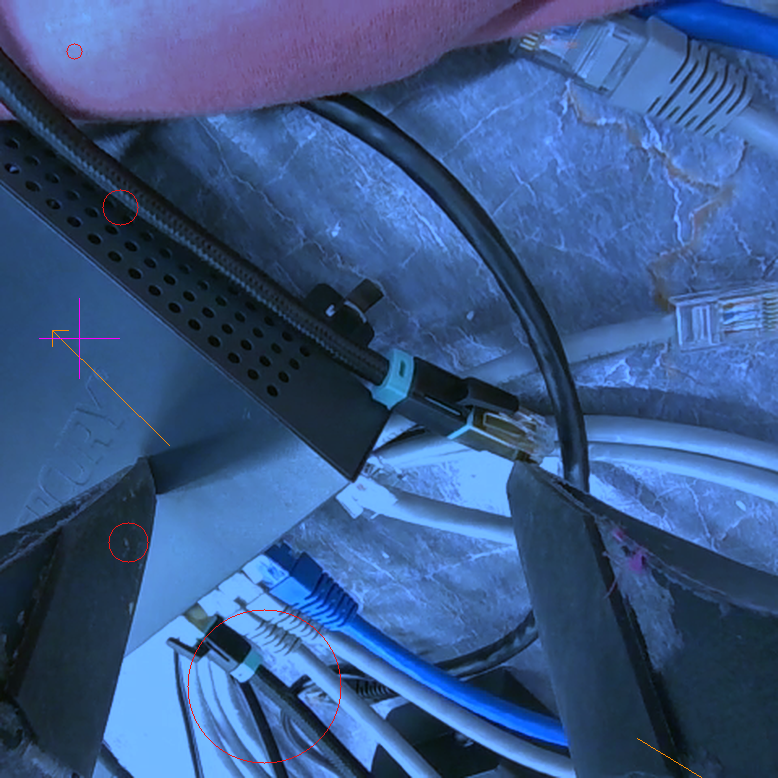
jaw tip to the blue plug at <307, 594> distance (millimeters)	47
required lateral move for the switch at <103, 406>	left
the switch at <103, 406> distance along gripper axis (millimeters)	11
